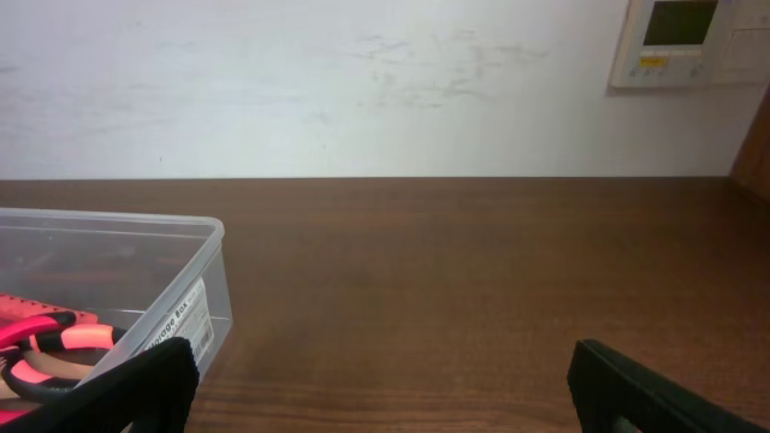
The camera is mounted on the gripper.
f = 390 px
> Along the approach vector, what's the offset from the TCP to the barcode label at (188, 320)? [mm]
132 mm
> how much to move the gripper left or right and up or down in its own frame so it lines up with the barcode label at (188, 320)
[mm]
Left 129 mm and down 99 mm
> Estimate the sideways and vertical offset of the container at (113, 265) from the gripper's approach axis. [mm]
Left 234 mm and down 108 mm
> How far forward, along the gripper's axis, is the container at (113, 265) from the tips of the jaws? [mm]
215 mm
